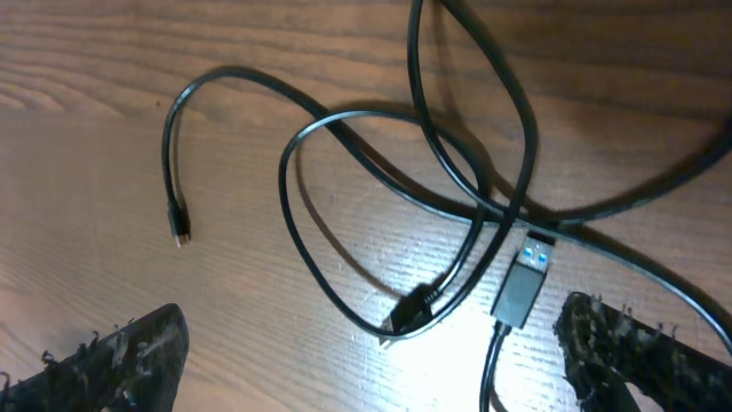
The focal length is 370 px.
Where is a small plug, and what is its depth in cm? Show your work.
Location: (176, 213)
Edge pixels: (175, 201), (182, 244)
Apparent size = √((182 − 175)² + (244 − 201)²) = 44 px
Actual size ≈ 2.9 cm
Depth = focal length × actual size ÷ apparent size = 370 × 2.9 ÷ 44 = 24.4 cm
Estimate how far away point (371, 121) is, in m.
0.184
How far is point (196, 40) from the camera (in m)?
0.228
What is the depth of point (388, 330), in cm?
19.4
